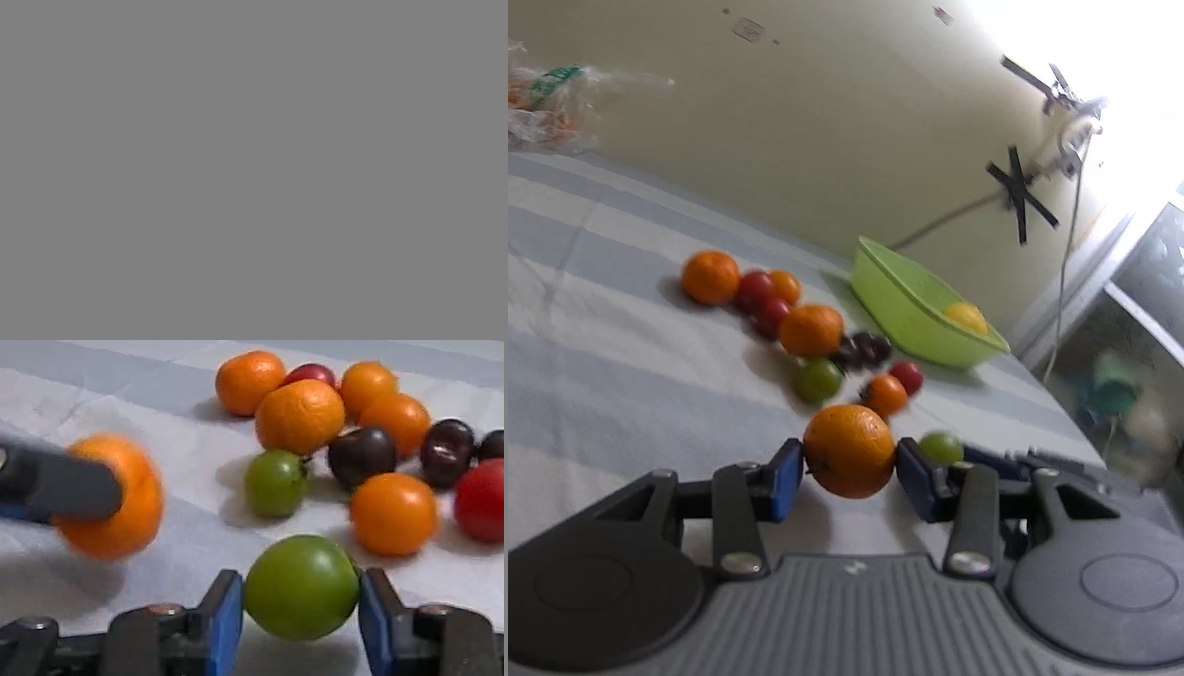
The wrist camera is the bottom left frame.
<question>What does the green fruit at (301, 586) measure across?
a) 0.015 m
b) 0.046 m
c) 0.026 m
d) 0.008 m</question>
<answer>c</answer>
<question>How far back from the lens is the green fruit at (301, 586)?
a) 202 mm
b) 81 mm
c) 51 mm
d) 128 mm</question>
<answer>d</answer>
